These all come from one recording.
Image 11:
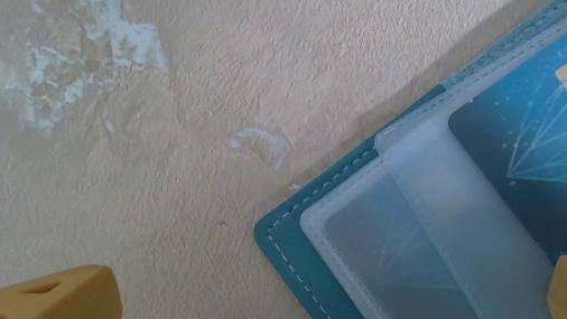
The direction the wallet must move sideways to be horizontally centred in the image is left.
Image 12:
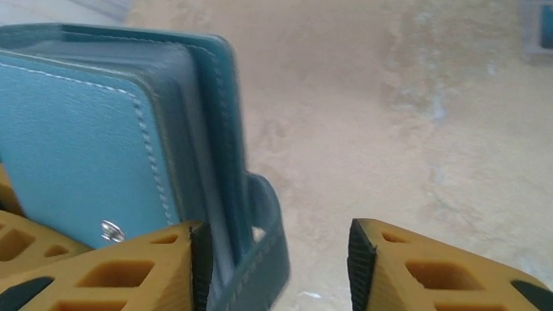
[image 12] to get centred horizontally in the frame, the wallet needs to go right.
